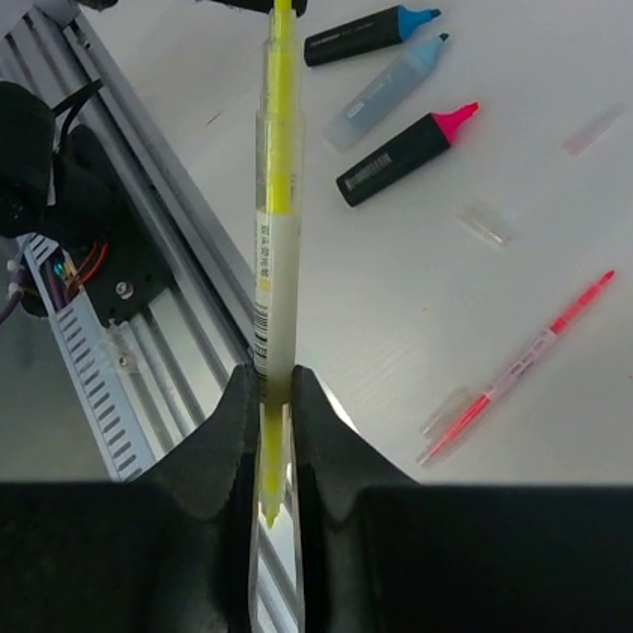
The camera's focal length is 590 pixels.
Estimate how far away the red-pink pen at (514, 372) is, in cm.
31.3
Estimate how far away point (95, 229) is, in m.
0.46
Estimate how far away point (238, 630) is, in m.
0.08
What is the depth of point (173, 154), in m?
0.48
